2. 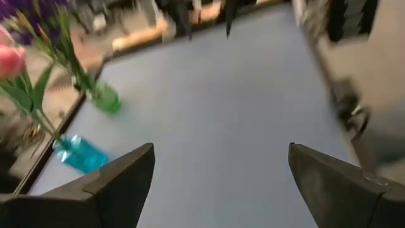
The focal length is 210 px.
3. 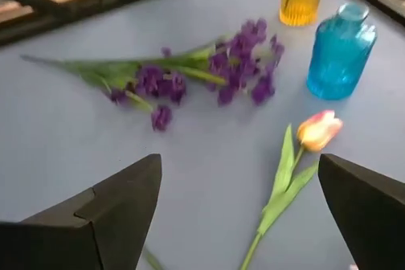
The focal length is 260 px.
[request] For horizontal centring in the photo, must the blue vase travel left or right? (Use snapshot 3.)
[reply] left
